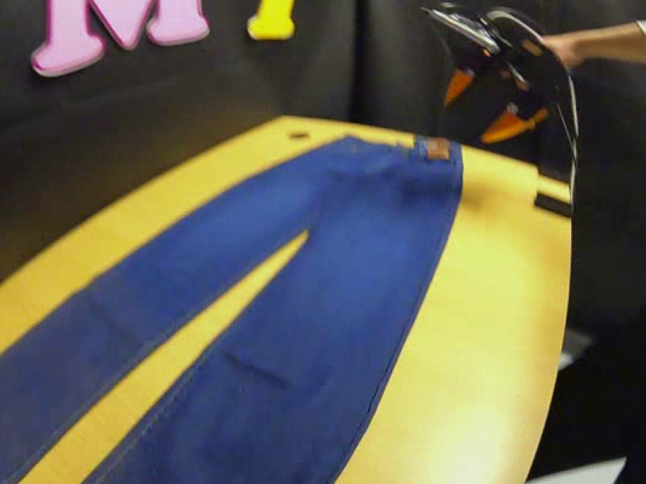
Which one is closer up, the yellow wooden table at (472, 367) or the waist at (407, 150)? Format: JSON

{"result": "yellow wooden table"}

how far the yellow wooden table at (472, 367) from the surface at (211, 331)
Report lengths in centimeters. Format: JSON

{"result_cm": 28.1}

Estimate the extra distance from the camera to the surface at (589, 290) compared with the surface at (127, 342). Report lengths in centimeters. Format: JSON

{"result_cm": 58.3}

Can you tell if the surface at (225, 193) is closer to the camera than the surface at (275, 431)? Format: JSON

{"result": false}

